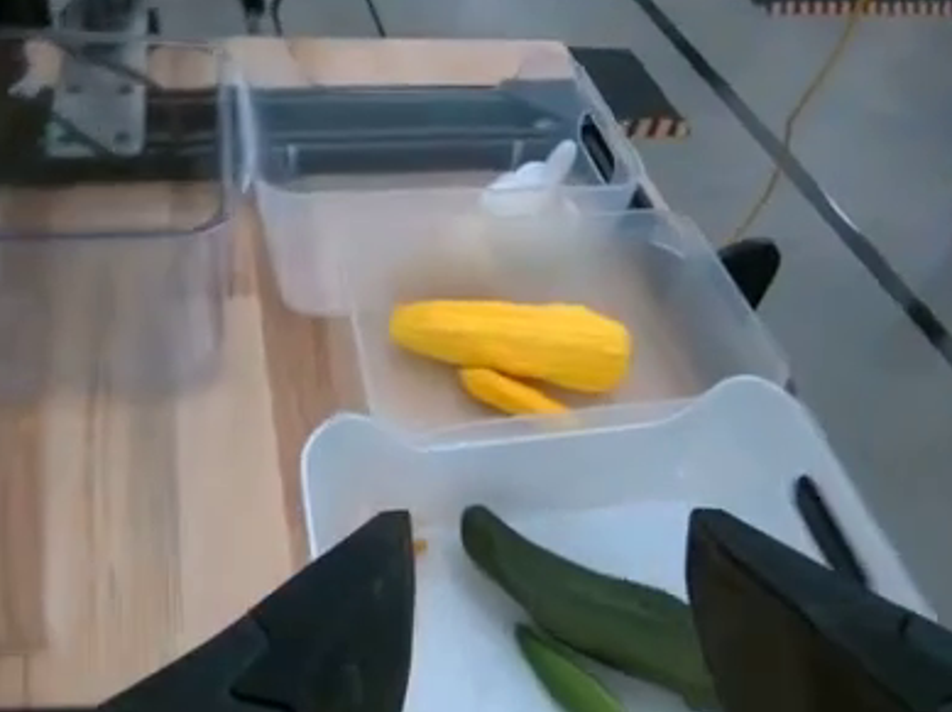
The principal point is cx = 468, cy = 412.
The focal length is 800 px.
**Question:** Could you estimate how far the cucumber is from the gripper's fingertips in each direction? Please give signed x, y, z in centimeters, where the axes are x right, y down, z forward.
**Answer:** 3.7, 5.5, 19.0

